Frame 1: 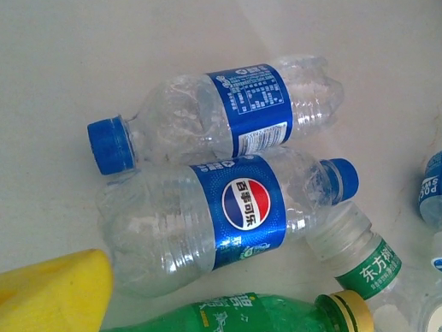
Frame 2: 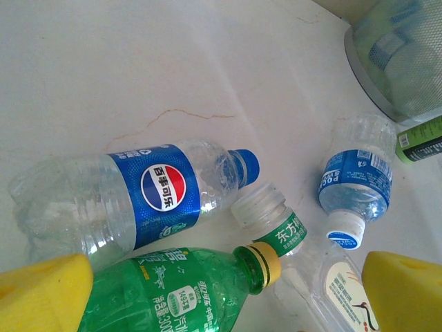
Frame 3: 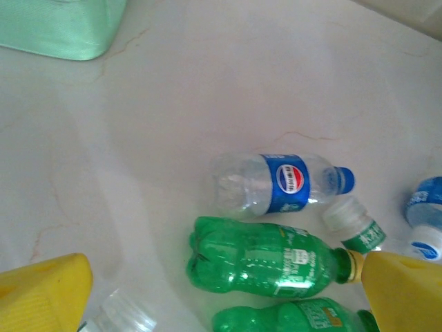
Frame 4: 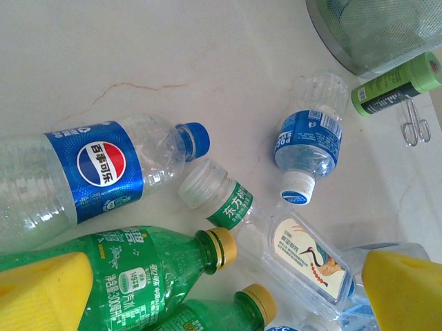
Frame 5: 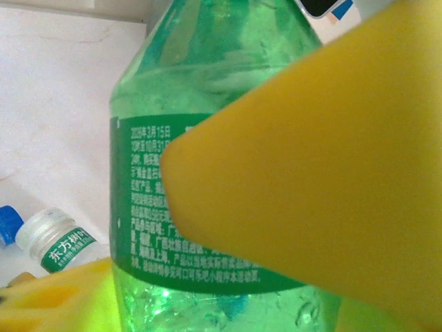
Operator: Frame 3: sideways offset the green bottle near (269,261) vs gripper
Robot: 3.5 cm to the right
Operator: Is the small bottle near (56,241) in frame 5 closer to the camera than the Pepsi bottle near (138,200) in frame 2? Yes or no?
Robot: no
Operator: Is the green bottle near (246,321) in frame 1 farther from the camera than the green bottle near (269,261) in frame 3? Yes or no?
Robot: no
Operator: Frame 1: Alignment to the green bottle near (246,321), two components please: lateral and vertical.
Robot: 1.4 cm to the left / 6.8 cm down
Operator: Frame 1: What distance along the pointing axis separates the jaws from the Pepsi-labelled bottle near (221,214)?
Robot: about 6.3 cm
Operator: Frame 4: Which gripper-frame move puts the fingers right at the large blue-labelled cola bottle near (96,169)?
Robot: 7.2 cm to the left / 0.4 cm up / 6.6 cm forward
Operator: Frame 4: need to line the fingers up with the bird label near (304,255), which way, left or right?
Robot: right
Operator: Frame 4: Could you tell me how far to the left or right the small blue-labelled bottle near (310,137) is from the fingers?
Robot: 8.2 cm to the right
